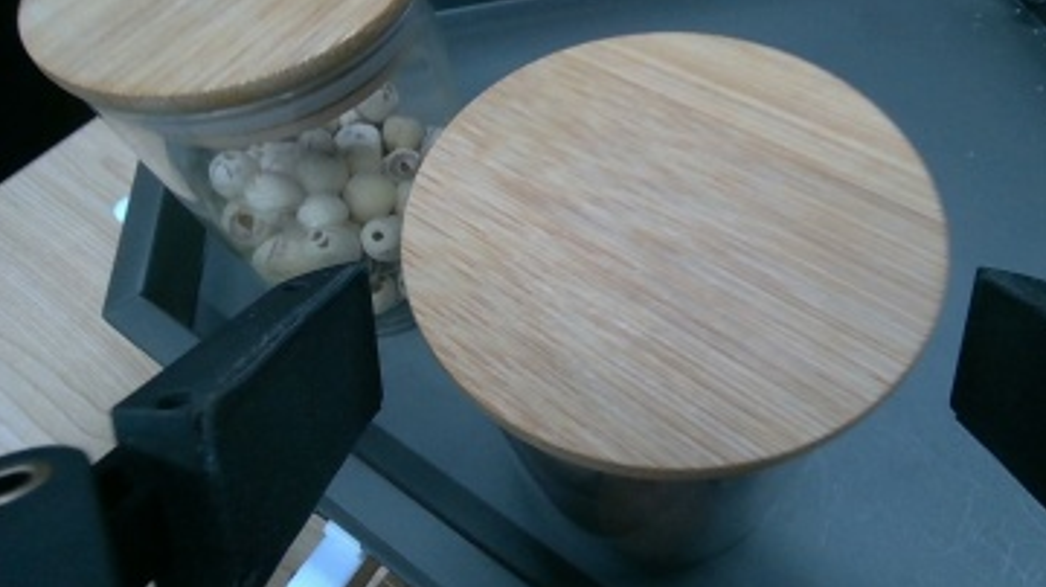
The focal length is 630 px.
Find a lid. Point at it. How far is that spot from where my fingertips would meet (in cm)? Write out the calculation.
Where the fingertips would meet: pixel (658, 292), depth ≈ 11.2 cm
Lid: pixel (675, 245), depth ≈ 7.6 cm
Ahead = object depth - fingertip depth = 7.6 - 11.2 = -3.6 cm
Right of the fingertips ≈ -0.1 cm
Down from the fingertips ≈ -0.8 cm
Total distance = sqrt(ahead^2 + right^2 + down^2) = sqrt((-3.6)^2 + (-0.1)^2 + (-0.8)^2) = 3.7 cm
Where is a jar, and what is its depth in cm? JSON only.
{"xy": [228, 15], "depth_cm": 10.2}
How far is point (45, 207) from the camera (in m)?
0.351
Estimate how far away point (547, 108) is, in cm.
9.0
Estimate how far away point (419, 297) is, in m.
0.073
